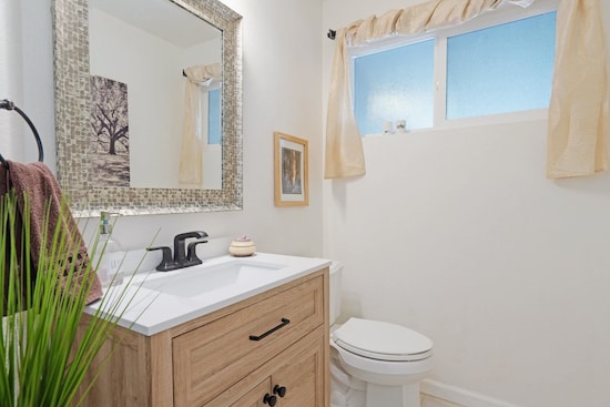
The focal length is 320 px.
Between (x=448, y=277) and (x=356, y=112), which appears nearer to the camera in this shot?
(x=448, y=277)

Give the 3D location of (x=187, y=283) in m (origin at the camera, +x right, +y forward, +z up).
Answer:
(-0.41, 1.14, -0.28)

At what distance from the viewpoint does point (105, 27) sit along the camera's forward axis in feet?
3.48

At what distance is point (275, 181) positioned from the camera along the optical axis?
180cm

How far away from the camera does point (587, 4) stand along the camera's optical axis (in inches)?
58.0

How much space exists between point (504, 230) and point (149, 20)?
1901 mm

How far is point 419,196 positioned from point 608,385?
1.27 meters

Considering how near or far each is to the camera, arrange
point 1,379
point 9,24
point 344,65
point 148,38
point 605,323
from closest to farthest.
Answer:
point 1,379, point 9,24, point 148,38, point 605,323, point 344,65

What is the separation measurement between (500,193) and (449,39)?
96 cm

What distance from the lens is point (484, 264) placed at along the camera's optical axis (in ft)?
5.80

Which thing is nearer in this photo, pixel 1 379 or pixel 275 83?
pixel 1 379

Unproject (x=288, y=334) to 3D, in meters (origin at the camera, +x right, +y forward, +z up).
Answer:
(-0.05, 1.05, -0.43)

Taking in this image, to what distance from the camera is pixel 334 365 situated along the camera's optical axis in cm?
177

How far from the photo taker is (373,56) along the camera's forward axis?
7.21ft

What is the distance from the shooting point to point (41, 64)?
3.02 ft

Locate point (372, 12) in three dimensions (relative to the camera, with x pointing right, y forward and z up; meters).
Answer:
(0.43, 2.08, 1.21)

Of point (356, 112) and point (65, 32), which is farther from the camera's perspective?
point (356, 112)

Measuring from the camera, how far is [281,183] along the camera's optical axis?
183 centimetres

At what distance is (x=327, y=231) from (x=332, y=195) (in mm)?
254

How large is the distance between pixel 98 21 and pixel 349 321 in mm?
1741

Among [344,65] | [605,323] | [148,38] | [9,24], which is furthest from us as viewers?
[344,65]

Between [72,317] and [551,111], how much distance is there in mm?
1975

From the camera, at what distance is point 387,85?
7.03 feet
